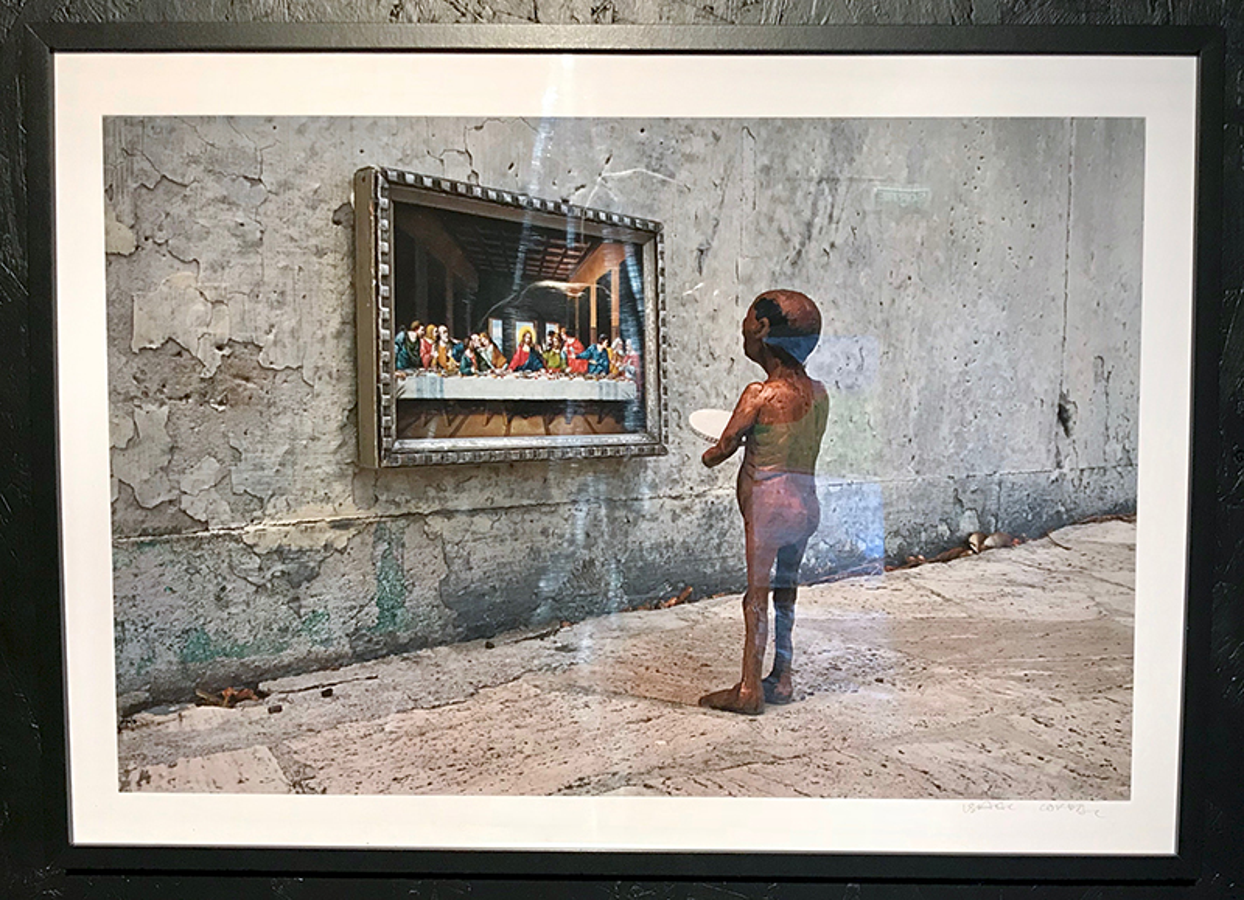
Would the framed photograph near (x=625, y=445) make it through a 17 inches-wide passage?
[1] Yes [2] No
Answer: [2]
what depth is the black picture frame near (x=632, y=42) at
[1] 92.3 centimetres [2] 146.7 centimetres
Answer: [1]
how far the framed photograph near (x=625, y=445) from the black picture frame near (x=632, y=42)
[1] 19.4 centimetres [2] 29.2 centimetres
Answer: [2]
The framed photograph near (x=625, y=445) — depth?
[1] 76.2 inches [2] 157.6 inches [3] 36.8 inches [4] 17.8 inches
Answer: [3]
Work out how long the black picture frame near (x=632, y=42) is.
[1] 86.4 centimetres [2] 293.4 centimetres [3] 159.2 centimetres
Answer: [1]
